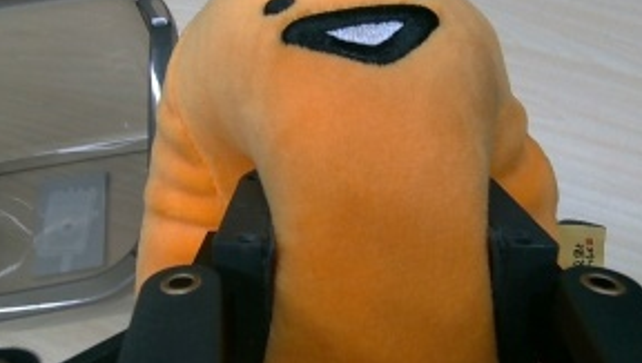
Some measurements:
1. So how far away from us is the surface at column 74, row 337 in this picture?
~0.311 metres
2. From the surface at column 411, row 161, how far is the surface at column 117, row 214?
~0.309 metres
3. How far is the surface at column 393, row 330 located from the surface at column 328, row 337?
~0.009 metres
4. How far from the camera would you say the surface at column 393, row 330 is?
~0.071 metres
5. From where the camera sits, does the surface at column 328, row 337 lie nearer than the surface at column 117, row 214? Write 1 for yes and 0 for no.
1
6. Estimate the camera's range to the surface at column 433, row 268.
~0.072 metres
